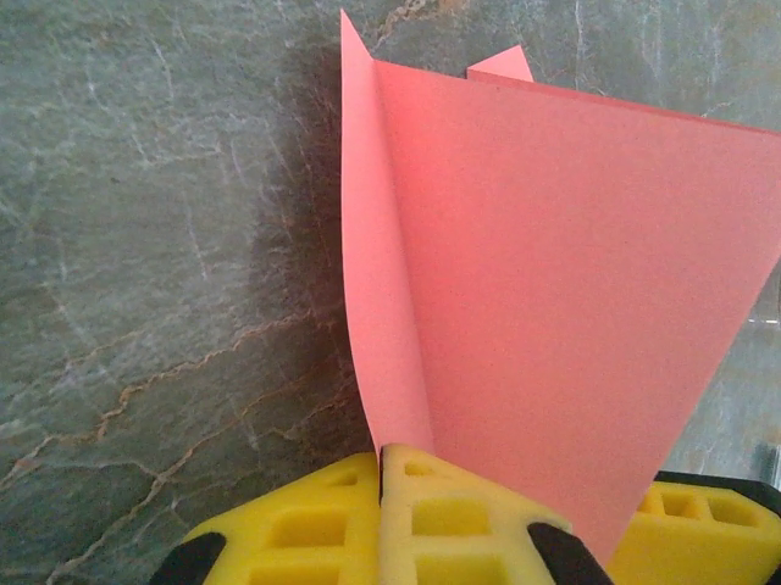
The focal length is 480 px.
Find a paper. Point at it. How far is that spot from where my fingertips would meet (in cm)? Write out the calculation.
Where the fingertips would meet: pixel (390, 471), depth ~ 9.4 cm
Paper: pixel (568, 250), depth ~ 9.6 cm
Forward = object depth - fingertip depth = 9.6 - 9.4 = 0.2 cm
Right of the fingertips ~ 3.5 cm
Down from the fingertips ~ -4.3 cm
Distance = sqrt(forward**2 + right**2 + down**2) = sqrt(0.2**2 + 3.5**2 + (-4.3)**2) = 5.5 cm
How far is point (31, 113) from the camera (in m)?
0.06
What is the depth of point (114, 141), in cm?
7.1
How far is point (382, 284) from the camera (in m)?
0.10
